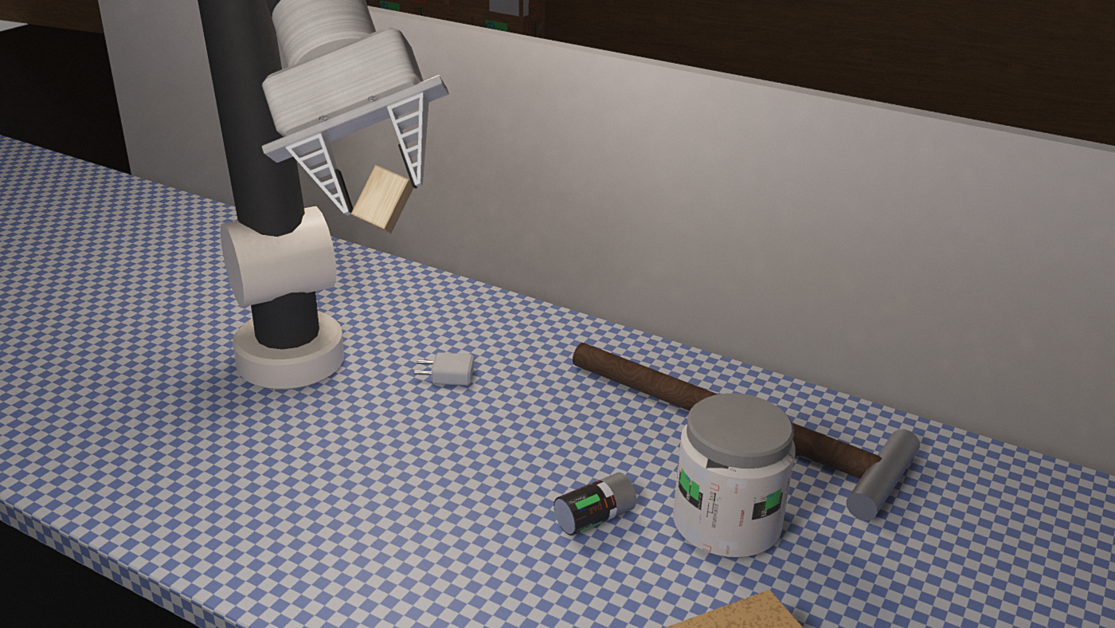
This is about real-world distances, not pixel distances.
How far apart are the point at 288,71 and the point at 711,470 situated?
418mm

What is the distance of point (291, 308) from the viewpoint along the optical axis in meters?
1.011

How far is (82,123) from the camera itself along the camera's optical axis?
4.064m

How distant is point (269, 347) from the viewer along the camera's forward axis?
1.031m

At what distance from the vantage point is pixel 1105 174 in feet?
3.478

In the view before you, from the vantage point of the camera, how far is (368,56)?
67.1 cm

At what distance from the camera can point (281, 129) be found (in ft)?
2.216

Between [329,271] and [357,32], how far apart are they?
366 mm

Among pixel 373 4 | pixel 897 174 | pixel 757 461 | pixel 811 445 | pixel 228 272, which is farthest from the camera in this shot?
pixel 373 4

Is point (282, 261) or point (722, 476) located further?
point (282, 261)

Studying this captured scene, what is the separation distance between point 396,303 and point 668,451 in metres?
0.381

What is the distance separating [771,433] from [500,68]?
724mm

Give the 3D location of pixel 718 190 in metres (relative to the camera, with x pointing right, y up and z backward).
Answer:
(0.195, 0.149, -1.285)

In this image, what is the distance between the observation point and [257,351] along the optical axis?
40.36 inches

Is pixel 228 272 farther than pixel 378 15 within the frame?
No

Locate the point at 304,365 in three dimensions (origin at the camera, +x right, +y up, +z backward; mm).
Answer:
(-243, -49, -1021)

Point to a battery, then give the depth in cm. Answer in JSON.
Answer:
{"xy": [594, 503], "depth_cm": 85.6}

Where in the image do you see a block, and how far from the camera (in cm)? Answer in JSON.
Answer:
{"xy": [383, 199], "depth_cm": 66.9}

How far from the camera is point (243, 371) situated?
103.5cm
